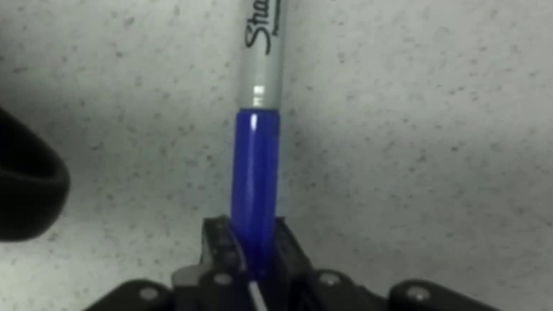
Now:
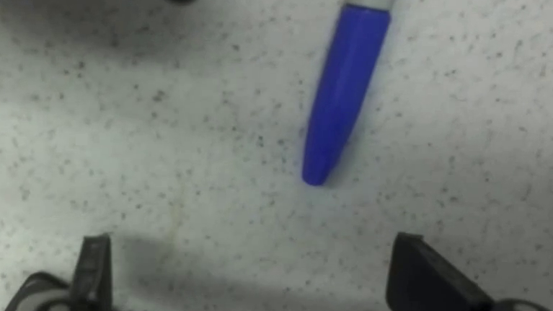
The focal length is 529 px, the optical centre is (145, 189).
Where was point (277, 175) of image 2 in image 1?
hidden
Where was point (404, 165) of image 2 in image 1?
hidden
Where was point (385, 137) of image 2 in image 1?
hidden
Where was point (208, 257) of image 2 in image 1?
out of view
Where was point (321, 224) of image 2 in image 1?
out of view
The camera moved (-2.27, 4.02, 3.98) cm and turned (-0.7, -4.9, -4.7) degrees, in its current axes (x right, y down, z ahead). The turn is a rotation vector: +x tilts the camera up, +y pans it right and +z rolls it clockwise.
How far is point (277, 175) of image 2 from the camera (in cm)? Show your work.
Match in image 1: hidden, so can't triangulate
Estimated depth ≈ 16.5 cm
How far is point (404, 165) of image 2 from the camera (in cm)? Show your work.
Match in image 1: hidden, so can't triangulate
Estimated depth ≈ 16.4 cm
